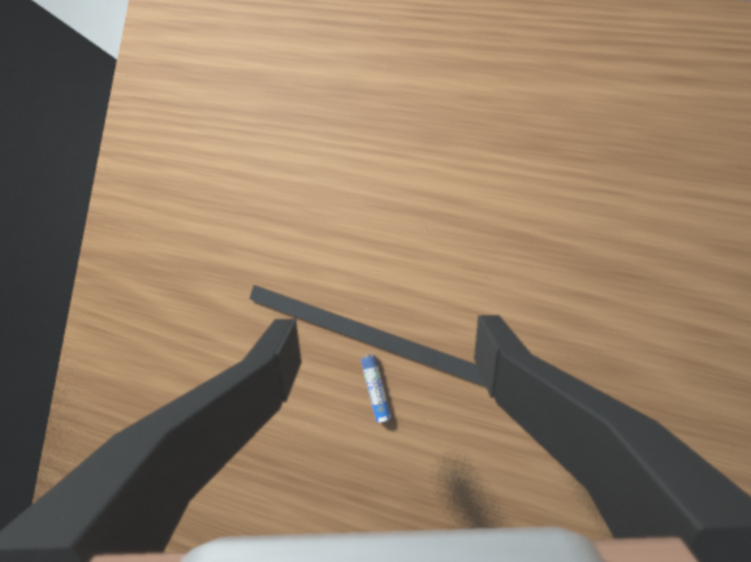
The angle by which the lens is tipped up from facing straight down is 12°.
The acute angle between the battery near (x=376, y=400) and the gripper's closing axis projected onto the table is 76°.
